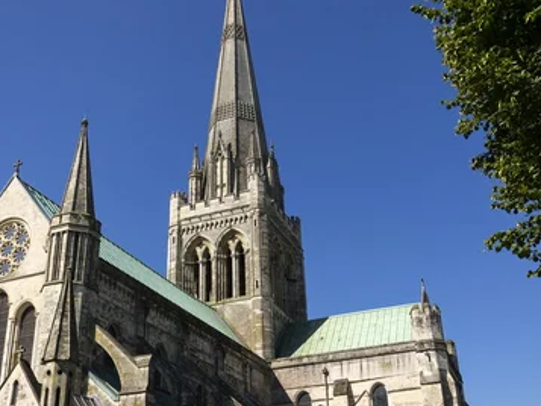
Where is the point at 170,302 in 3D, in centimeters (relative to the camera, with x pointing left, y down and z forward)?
(503, 499, 3481)

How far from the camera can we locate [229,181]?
51.8 metres

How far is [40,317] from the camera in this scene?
2578 cm

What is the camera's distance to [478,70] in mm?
13037

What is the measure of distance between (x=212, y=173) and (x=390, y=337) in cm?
1784

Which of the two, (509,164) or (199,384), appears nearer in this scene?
(509,164)

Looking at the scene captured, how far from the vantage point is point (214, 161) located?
53.0m

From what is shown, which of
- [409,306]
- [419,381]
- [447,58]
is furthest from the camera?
[409,306]

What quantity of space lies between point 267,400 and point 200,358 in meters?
8.56

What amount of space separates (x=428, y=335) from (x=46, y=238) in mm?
23644

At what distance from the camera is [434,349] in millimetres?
40449

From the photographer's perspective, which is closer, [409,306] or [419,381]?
[419,381]

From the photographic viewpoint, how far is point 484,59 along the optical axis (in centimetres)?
1236

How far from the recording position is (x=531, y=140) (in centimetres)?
1230

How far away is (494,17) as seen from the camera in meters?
11.8

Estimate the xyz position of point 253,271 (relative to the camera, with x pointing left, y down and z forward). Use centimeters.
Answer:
(114, 467, 4715)

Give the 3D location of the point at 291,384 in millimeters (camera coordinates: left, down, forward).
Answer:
(-1314, 11331, 43519)

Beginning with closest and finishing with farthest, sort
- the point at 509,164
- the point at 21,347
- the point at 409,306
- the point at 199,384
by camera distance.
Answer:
the point at 509,164 < the point at 21,347 < the point at 199,384 < the point at 409,306

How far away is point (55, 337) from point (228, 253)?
28.5 metres

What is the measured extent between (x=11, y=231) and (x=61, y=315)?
8440 mm

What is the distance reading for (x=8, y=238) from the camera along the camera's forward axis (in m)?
28.7

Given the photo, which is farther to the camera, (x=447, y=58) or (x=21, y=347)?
(x=21, y=347)

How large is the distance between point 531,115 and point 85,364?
19.2 metres
